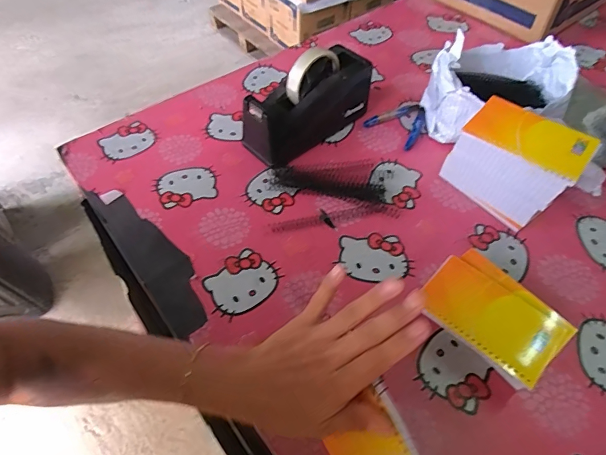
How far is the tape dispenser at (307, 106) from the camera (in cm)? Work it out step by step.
Opposite edges: (247, 149), (367, 59)
True size ~ 21.7 cm
Apparent size = sqrt((367 - 247)**2 + (149 - 59)**2) = 150 px
Focal length ~ 420 px
Distance = focal length * true size / apparent size = 420 * 21.7 / 150 = 60.8 cm
